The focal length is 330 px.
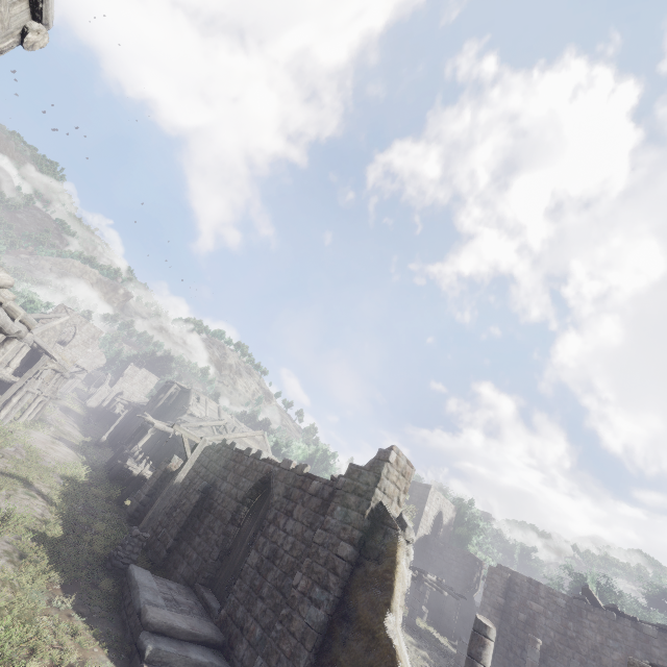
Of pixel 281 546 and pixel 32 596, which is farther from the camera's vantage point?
pixel 281 546

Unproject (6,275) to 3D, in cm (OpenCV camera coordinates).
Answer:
(-906, -160, 925)

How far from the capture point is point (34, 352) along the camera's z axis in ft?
91.8

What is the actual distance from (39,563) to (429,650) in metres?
21.3

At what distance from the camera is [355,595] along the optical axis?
24.6 ft

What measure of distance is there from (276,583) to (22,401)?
85.6 feet

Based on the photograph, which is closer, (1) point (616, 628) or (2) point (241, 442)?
(1) point (616, 628)

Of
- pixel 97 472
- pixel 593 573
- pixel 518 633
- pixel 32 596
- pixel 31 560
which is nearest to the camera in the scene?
pixel 32 596

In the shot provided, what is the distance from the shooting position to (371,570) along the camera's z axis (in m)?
7.66

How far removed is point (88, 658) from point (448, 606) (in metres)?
31.1

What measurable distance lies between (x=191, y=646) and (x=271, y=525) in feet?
10.8

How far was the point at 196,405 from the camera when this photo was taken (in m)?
42.0

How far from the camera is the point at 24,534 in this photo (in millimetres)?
9562

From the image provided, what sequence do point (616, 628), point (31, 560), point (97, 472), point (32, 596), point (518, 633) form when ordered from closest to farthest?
point (32, 596) → point (31, 560) → point (616, 628) → point (518, 633) → point (97, 472)

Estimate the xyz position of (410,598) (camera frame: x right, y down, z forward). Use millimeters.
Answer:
(7084, 24530, 30844)

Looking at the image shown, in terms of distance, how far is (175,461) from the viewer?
18578 millimetres

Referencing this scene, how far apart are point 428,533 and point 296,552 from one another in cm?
3084

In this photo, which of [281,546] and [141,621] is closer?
[141,621]

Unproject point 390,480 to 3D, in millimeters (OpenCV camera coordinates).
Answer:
(1549, 4021, 9094)

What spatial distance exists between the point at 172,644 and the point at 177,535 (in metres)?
6.16

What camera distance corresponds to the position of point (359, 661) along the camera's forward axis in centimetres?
662

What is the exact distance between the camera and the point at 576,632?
18.4 m

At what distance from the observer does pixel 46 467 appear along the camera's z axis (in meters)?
17.5
